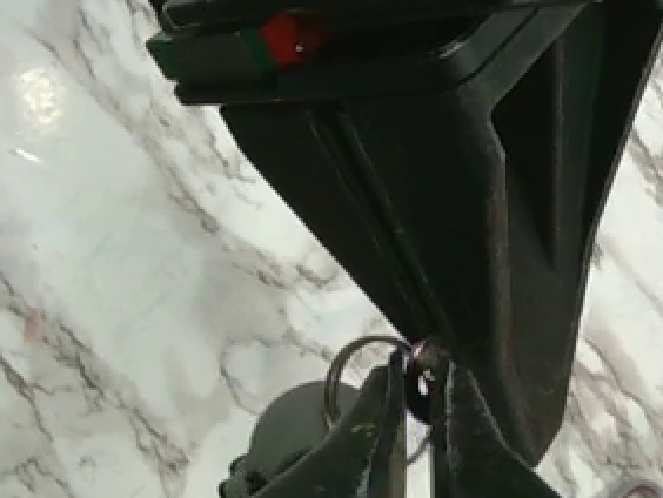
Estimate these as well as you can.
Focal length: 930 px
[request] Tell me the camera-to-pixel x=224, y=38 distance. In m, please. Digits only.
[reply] 0.134
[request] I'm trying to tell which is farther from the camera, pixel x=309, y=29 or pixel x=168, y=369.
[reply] pixel x=168, y=369
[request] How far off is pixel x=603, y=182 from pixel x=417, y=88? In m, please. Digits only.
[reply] 0.061
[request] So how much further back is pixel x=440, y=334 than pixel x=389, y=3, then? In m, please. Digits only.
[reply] 0.035
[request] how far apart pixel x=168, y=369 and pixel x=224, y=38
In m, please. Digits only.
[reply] 0.228
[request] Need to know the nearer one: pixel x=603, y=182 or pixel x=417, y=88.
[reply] pixel x=417, y=88
